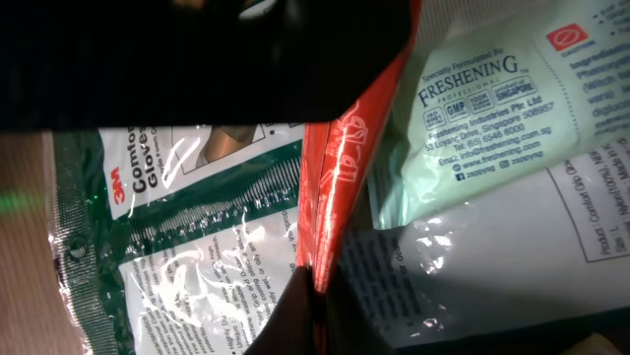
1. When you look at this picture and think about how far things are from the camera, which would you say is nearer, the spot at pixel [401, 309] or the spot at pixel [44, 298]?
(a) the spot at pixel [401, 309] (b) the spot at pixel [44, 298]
(a) the spot at pixel [401, 309]
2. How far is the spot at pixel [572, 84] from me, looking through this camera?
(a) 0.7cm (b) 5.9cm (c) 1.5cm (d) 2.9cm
(b) 5.9cm
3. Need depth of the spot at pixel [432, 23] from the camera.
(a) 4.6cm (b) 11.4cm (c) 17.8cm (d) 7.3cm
(d) 7.3cm
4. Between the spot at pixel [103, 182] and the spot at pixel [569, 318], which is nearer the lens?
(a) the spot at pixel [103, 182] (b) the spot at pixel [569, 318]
(b) the spot at pixel [569, 318]
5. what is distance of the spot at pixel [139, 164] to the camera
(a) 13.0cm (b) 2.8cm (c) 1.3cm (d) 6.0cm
(a) 13.0cm
